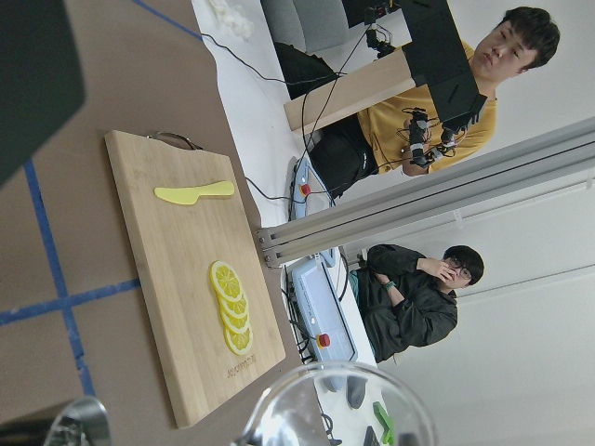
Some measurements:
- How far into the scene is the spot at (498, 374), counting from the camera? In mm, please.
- 2401 millimetres.
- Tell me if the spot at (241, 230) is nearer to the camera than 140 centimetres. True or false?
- True.
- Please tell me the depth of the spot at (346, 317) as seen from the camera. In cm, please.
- 125.5 centimetres.
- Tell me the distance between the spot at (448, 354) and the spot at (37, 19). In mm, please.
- 2702 millimetres.
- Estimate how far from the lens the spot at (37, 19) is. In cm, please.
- 7.9 centimetres.
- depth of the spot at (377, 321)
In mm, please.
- 1922 millimetres.
